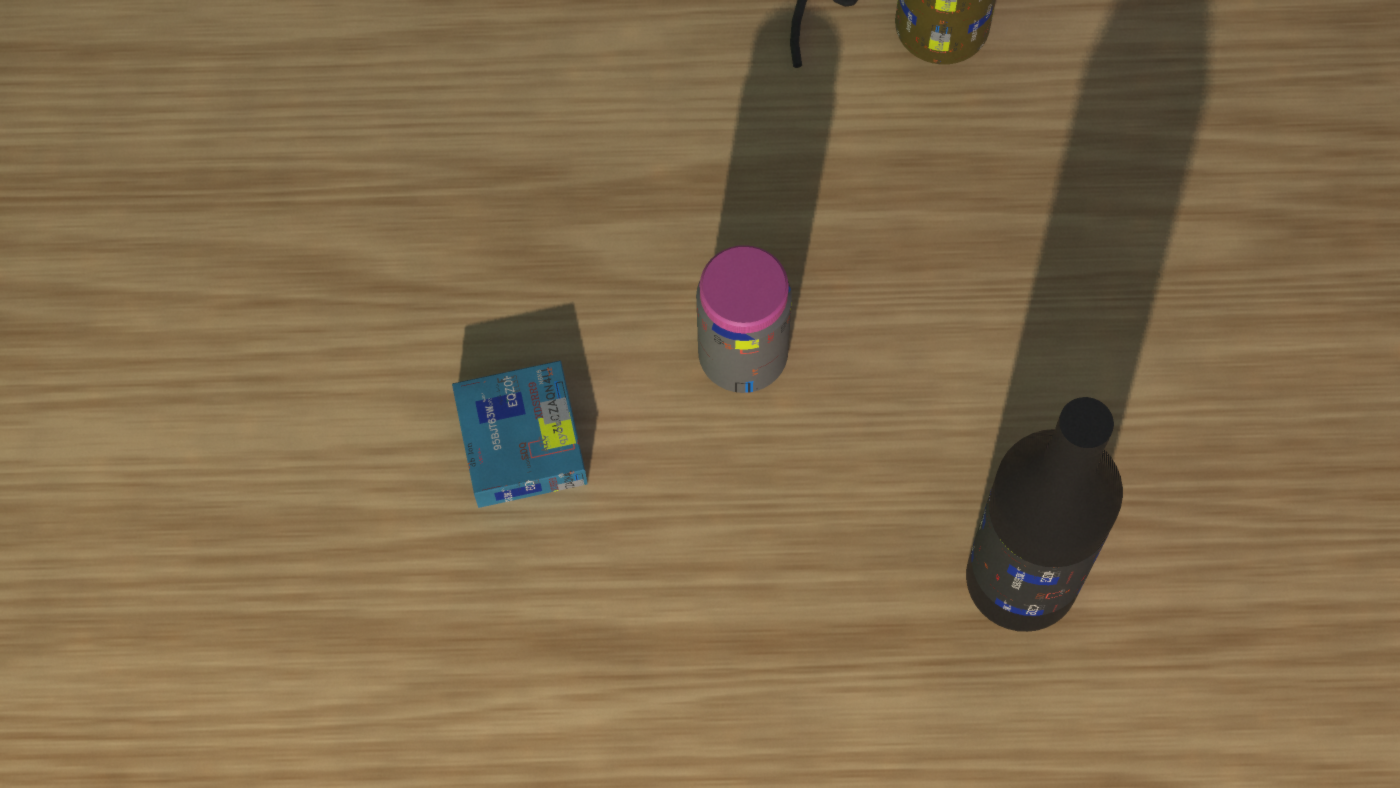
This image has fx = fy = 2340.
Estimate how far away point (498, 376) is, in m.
1.59
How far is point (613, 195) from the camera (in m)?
1.67
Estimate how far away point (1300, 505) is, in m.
1.58
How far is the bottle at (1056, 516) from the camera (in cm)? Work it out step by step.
Real size ≈ 7.3 cm
Edges: (993, 485), (1104, 540)
Apparent size = √((1104 - 993)² + (540 - 485)²) = 124 px
Distance = focal length · real size / apparent size = 2340 · 7.3 / 124 = 137.8 cm
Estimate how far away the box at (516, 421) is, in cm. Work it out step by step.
Real size ≈ 8.6 cm
Edges: (506, 372), (532, 495)
Apparent size = √((532 - 506)² + (495 - 372)²) = 126 px
Distance = focal length · real size / apparent size = 2340 · 8.6 / 126 = 159.7 cm
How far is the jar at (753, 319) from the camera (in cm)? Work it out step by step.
Real size ≈ 6.0 cm
Edges: (697, 319), (789, 319)
Apparent size = 789 - 697 = 92 px
Distance = focal length · real size / apparent size = 2340 · 6.0 / 92 = 152.6 cm
